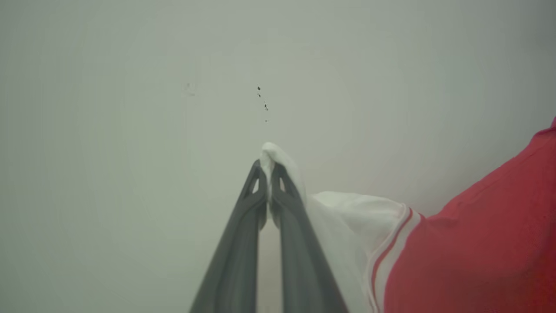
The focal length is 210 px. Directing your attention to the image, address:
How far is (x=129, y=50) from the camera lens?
0.382m

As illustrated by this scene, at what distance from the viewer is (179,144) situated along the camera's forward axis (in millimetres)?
372

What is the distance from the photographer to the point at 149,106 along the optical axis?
14.75 inches

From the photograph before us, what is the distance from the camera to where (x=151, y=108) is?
0.374 meters

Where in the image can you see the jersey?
(478, 243)

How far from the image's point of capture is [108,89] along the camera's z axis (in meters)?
0.366

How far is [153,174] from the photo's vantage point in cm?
38.3

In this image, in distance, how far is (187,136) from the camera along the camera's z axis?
379mm

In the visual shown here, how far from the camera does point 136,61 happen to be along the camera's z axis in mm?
387
